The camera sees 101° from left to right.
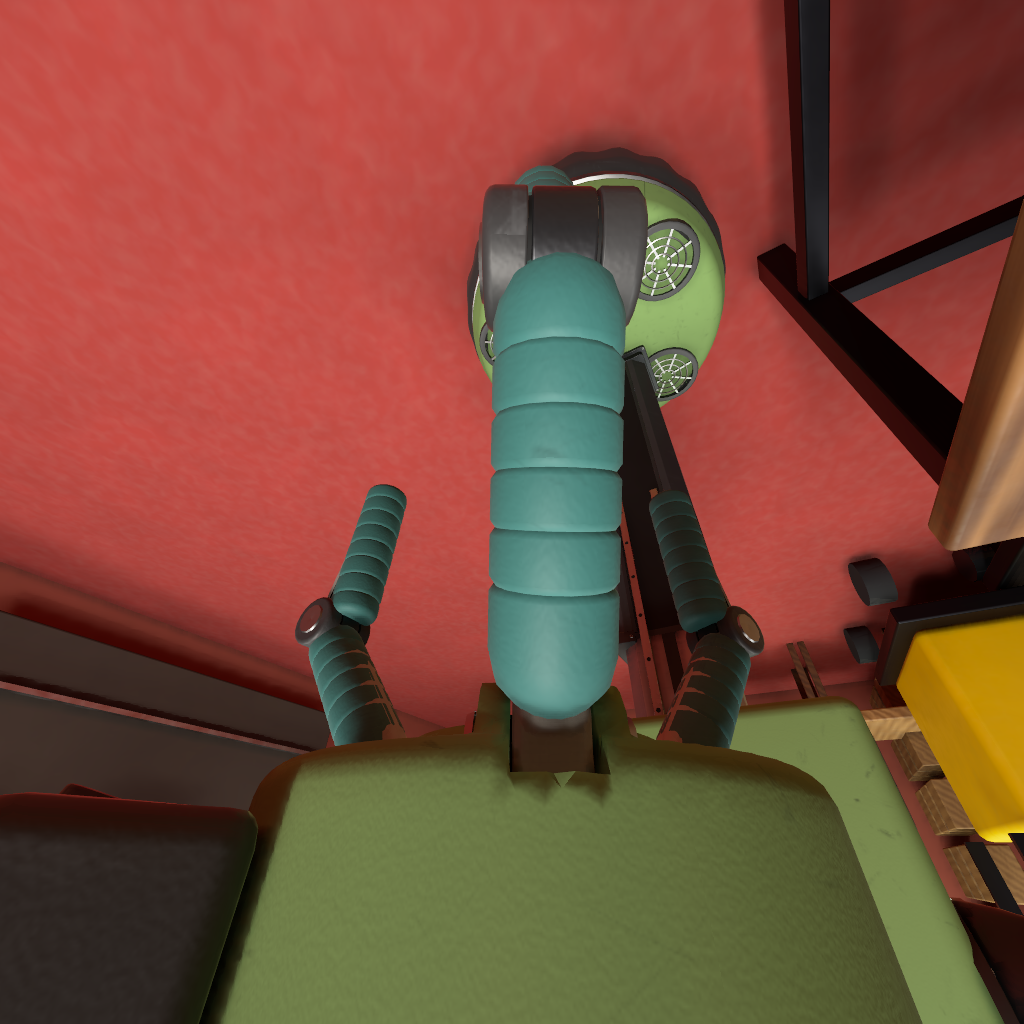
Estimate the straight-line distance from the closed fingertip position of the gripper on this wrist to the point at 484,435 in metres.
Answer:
1.312

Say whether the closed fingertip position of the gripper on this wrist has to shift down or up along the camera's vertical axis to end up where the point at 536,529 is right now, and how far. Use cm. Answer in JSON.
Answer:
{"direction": "down", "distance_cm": 2.6}

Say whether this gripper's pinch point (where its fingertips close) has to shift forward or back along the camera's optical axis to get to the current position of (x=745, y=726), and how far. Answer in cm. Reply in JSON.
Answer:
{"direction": "forward", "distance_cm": 16.4}

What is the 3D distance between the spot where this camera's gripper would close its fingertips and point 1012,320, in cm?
46.8

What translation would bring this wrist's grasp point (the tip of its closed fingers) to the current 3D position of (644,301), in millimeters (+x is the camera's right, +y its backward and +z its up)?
(259, -707, 396)

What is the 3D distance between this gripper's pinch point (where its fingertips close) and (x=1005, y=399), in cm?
50.7

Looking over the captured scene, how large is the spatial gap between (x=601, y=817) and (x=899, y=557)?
2.587 meters

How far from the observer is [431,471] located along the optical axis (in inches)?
61.14

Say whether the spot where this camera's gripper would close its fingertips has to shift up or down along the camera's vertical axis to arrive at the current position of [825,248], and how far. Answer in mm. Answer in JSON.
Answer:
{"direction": "up", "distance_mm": 447}

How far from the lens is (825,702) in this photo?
28.0cm

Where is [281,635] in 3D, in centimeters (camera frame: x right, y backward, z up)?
(-151.0, -274.3, -80.9)

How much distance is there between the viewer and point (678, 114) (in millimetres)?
801

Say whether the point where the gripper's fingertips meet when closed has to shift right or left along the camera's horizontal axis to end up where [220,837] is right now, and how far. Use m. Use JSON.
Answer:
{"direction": "left", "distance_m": 0.032}

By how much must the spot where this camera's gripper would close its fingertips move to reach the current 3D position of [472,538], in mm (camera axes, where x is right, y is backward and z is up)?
(-182, -1743, -143)

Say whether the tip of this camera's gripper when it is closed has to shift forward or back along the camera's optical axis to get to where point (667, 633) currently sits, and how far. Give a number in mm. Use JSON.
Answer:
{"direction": "forward", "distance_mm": 412}

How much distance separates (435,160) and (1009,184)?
3.918 feet

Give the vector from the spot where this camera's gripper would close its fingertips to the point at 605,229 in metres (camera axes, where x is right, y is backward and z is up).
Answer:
(0.003, 0.089, 0.002)

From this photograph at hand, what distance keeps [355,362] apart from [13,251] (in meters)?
0.799

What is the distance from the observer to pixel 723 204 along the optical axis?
908mm

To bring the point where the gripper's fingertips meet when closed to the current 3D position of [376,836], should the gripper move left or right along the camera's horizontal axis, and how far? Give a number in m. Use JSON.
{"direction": "left", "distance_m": 0.017}
